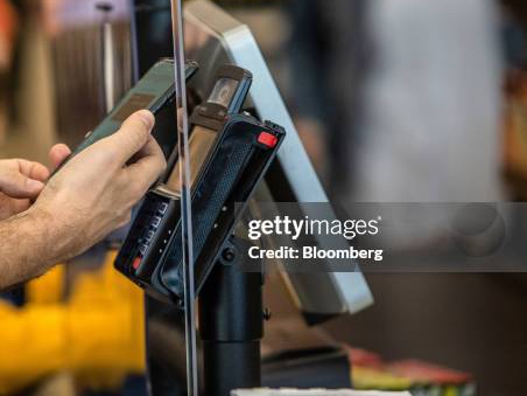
Report the depth value at the black smartphone. (Unit: m) Answer in a sentence.
Answer: I'd say 1.38 m.
depth from camera for point x=185, y=264
(Unit: m) Tell me briefly.
Answer: Depth: 1.33 m.
At what distance from the camera does point x=250, y=245 appear (m)? Answer in a sentence.
Answer: I'd estimate 1.37 m.
What's the camera depth reading for point x=372, y=247 (m)? Answer in a sentence.
Answer: I'd estimate 1.36 m.
distance camera point x=178, y=265
(Unit: m) Answer in a sentence.
Answer: Point x=178, y=265 sits about 1.35 m away.
